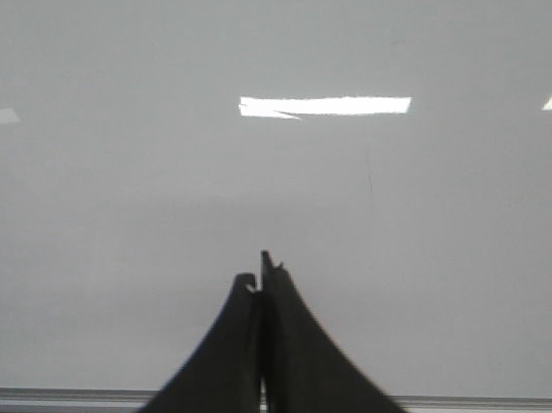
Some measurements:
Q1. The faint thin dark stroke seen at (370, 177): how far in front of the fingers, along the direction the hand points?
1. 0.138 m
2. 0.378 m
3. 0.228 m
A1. 3.

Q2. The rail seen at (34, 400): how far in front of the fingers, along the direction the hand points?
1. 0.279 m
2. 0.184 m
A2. 2.

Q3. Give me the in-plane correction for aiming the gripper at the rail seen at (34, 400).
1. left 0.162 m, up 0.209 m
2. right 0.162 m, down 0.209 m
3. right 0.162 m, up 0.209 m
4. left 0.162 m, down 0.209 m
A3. 4.

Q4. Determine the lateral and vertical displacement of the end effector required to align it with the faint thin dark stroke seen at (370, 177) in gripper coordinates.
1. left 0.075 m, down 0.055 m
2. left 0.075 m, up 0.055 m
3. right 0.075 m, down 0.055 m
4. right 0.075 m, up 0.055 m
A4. 3.

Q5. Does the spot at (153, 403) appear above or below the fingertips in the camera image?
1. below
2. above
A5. 1.

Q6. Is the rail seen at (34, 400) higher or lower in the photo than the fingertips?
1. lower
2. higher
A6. 1.

